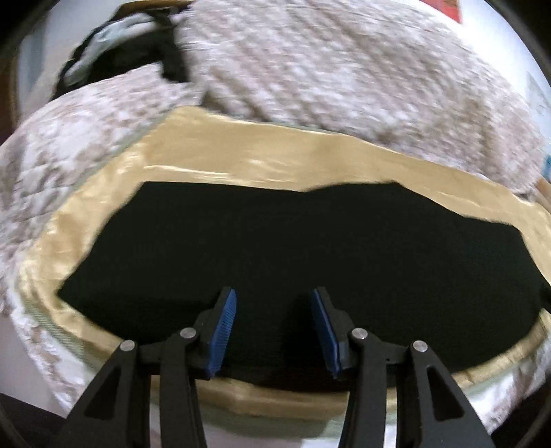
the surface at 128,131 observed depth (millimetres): 253
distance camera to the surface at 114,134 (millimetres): 226
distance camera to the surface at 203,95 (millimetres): 401
